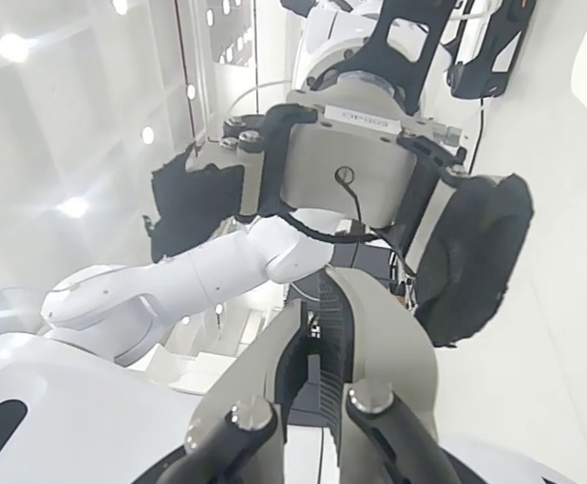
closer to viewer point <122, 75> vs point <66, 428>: Point <66, 428>.
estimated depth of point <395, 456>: 0.070 m.
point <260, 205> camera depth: 0.202 m.
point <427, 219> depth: 0.180 m.
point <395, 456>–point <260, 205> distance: 0.146 m.
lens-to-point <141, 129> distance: 6.447 m.
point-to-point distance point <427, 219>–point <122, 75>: 6.663 m.
